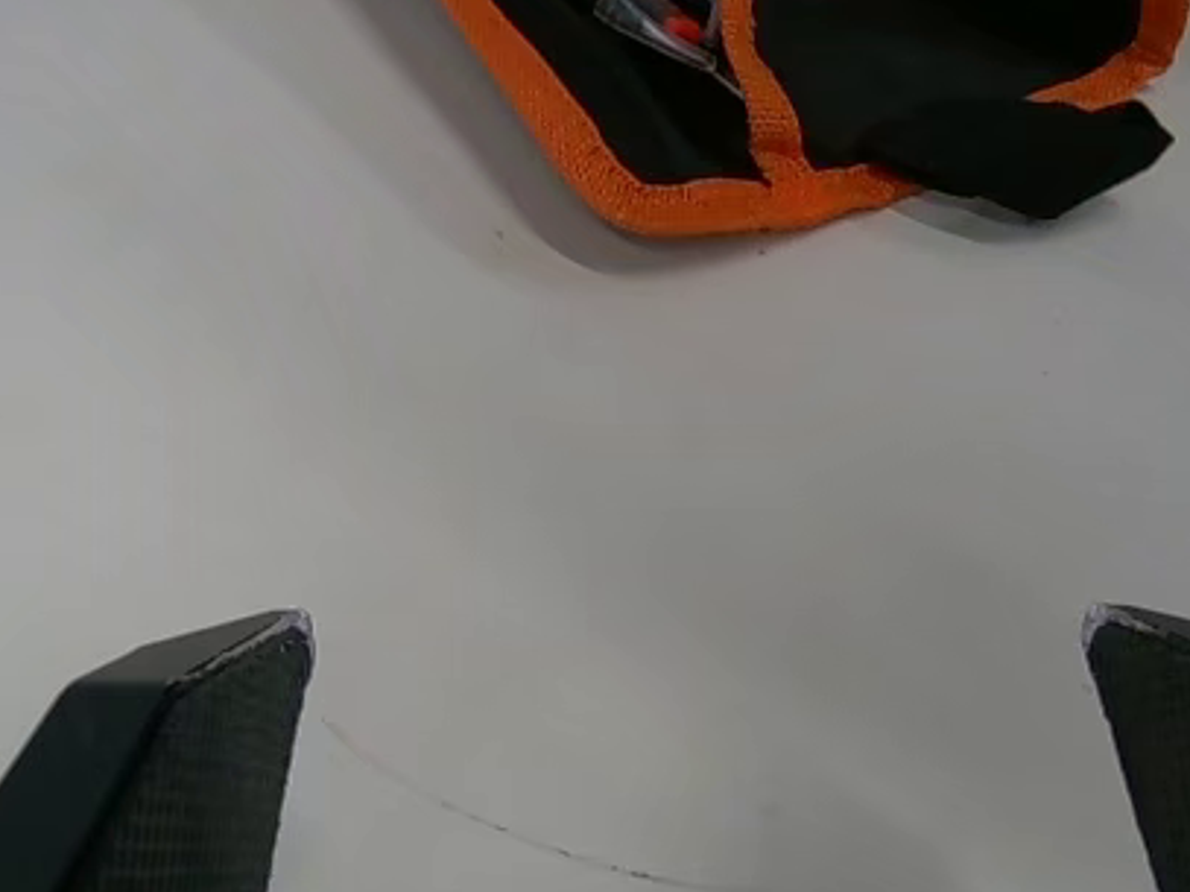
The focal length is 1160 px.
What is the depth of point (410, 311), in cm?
19.4
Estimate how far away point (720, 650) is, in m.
0.153
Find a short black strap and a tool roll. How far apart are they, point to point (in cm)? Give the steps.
Short black strap: at (1030, 156), depth ≈ 20.8 cm
Tool roll: at (744, 30), depth ≈ 21.5 cm
Offset in the image plane ≈ 5.7 cm
Depth offset = 21.5 − 20.8 = 0.7 cm
Distance = √(offset in the image plane² + depth offset²) = √(5.7² + 0.7²) = 5.7 cm
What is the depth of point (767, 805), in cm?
14.0
